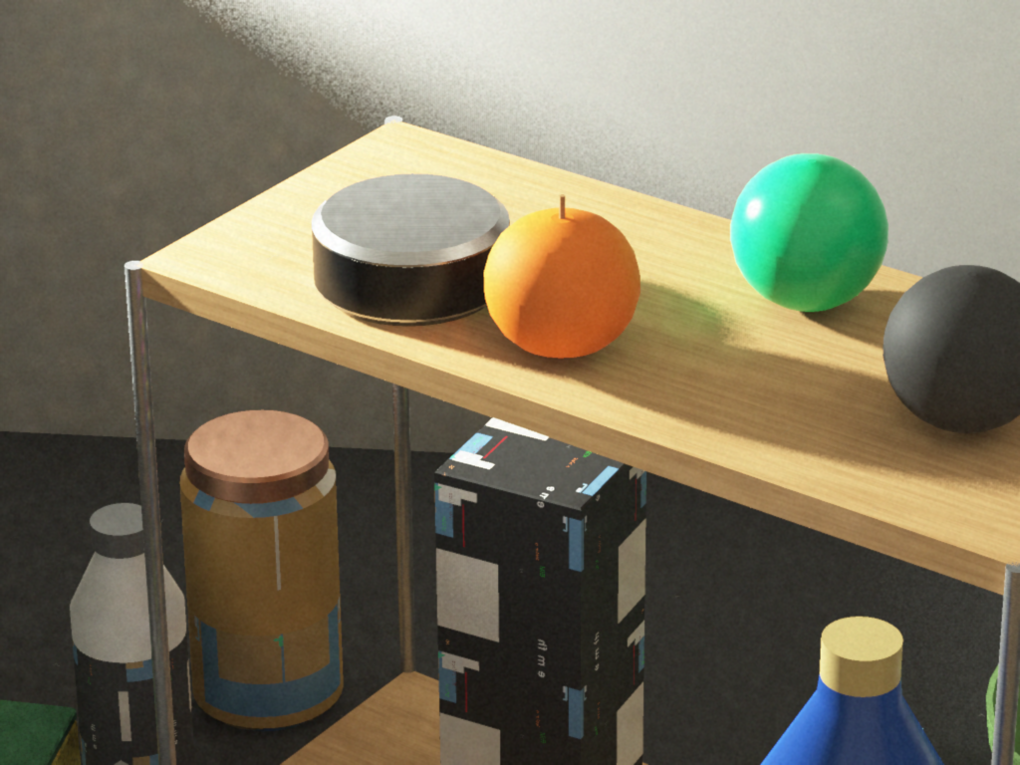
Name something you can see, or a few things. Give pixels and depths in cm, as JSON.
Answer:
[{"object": "ball", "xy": [957, 349], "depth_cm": 133.9}]

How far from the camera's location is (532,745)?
160.9 cm

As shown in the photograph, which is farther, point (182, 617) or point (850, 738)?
point (182, 617)

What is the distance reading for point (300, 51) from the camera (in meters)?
1.91

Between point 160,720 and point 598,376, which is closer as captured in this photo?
point 598,376

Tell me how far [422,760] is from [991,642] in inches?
12.82

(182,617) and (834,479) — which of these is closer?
(834,479)

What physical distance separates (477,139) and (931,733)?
42.3 cm

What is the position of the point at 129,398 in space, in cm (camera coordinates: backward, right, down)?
(-203.1, -22.3, 1.0)

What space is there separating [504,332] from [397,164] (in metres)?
0.20

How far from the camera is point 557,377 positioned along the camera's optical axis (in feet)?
4.67

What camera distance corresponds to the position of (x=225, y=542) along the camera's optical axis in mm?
1716

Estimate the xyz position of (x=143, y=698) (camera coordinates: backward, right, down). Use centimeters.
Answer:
(-167.3, -17.7, 15.3)

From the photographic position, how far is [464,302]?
146.1 cm

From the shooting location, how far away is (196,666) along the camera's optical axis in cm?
177.3

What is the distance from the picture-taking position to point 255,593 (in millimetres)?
1728

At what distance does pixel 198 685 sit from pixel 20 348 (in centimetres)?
32.7

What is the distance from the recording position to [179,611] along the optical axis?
1.67 metres
